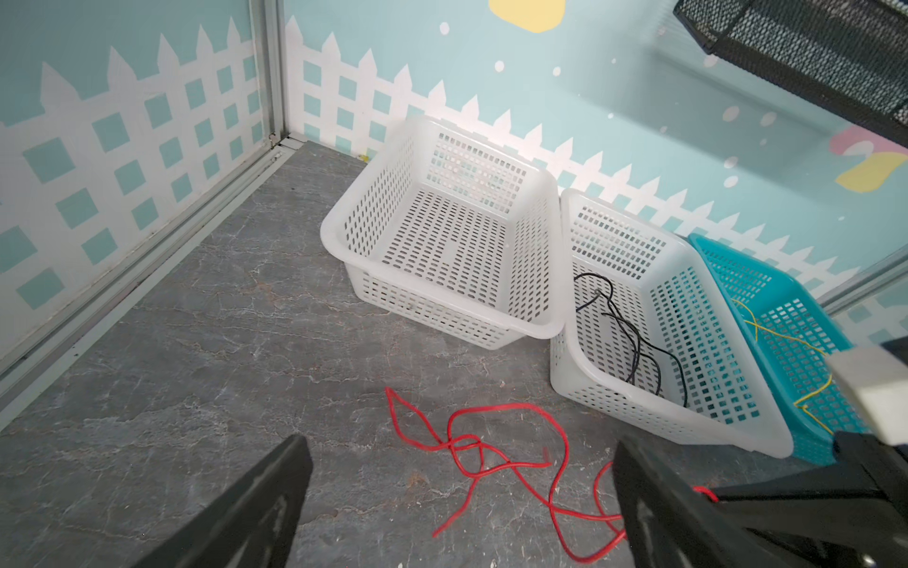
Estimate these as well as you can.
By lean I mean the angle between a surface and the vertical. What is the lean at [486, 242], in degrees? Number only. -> 89
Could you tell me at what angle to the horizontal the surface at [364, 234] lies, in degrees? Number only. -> 75
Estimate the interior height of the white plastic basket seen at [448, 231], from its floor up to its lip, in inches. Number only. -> 4
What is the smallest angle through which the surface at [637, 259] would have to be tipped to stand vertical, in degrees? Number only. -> 13
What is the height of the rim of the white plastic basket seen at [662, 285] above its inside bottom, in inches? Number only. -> 4
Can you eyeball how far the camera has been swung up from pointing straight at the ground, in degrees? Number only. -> 45
